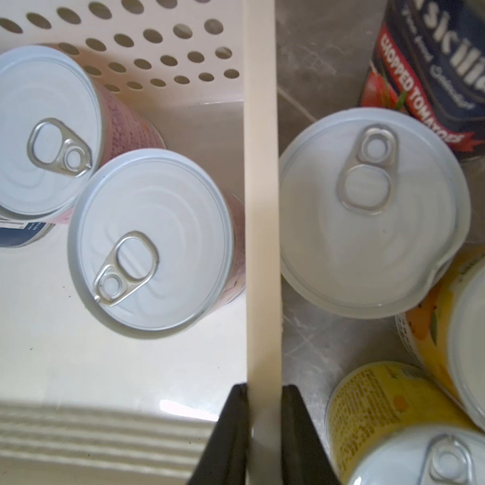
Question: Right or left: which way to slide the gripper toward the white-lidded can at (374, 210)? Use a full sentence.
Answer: To reach the white-lidded can at (374, 210), the hand has to go right.

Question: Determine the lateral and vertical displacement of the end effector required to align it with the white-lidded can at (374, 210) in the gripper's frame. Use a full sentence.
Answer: To line the gripper up with the white-lidded can at (374, 210) in its own frame, it should move 4.2 centimetres right and 5.3 centimetres up.

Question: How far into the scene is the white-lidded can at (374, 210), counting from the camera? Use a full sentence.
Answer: The estimated depth of the white-lidded can at (374, 210) from the camera is 10.2 centimetres.

